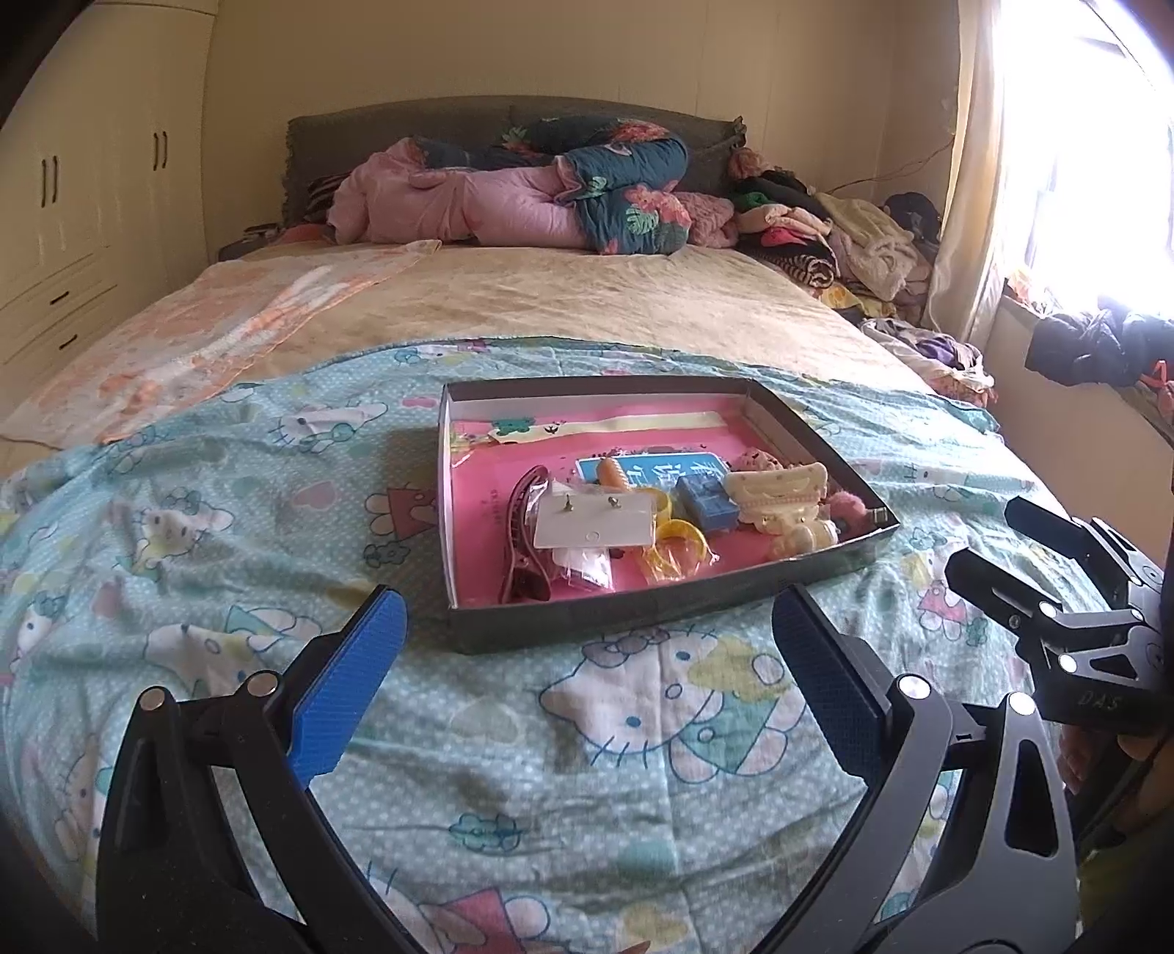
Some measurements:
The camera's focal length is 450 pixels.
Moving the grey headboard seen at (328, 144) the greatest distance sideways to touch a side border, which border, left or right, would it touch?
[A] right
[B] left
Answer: [A] right
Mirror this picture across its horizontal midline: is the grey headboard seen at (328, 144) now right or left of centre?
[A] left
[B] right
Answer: [A] left
